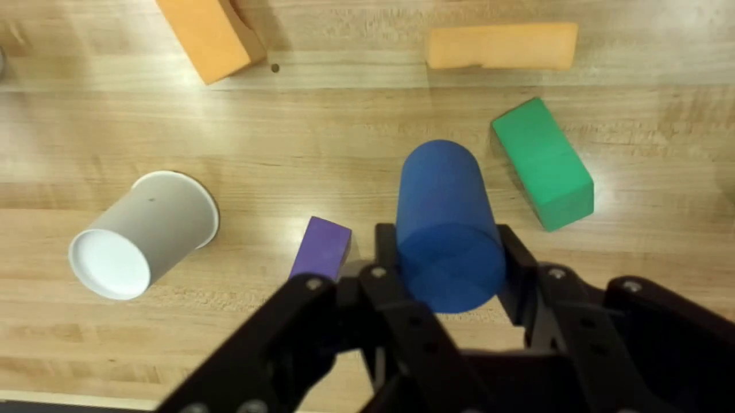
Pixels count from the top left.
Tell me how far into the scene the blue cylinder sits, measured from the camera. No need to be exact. 15 centimetres
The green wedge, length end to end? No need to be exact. 10 centimetres
